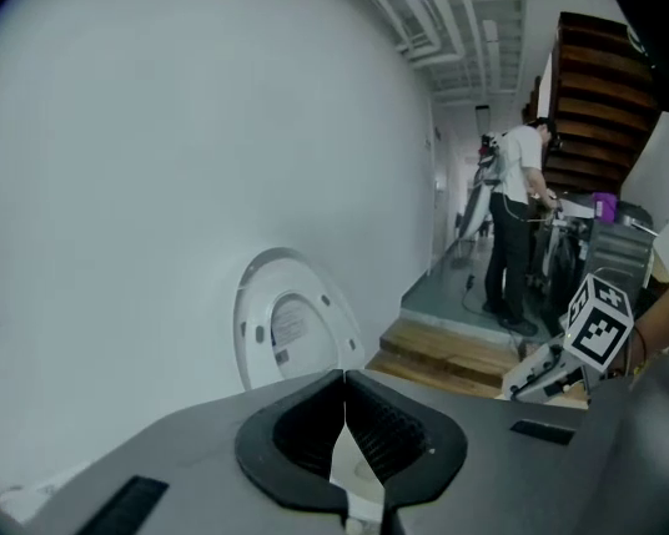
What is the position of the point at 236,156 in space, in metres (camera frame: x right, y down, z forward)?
(-0.274, -0.314, 0.458)

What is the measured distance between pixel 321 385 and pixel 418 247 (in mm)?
1899

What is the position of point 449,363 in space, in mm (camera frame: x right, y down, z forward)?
(762, 630, 1032)

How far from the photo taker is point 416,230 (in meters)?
1.64

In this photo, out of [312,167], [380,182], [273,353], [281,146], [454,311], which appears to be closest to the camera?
[273,353]

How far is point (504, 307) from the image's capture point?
3.812 ft

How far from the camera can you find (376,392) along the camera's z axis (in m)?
0.08

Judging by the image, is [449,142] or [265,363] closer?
[265,363]

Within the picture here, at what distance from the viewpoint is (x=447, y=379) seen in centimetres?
99.6

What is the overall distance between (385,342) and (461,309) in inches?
30.02

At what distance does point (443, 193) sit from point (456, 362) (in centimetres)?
229.3

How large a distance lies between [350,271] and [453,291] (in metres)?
1.47

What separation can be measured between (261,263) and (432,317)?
1436 mm

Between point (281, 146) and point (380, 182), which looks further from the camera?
point (380, 182)

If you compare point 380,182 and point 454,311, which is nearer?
point 380,182

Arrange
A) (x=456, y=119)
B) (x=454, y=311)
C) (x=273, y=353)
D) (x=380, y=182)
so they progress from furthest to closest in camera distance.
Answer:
1. (x=456, y=119)
2. (x=454, y=311)
3. (x=380, y=182)
4. (x=273, y=353)

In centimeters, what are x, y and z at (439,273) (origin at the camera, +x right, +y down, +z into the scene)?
(136.5, 7.1, 224.3)

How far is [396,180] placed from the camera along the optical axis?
122.0cm

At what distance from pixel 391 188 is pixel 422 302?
1.08 meters

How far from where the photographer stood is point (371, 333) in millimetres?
1235

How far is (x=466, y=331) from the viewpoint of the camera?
124.2cm

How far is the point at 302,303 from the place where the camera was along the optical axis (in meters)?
0.59

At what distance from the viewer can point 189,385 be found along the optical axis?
0.40 m
